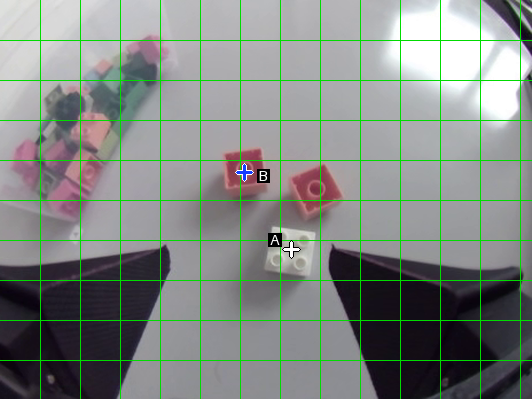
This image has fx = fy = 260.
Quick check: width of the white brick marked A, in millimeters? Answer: 31 millimeters
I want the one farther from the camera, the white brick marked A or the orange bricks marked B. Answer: the orange bricks
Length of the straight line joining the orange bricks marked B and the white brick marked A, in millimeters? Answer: 71 millimeters
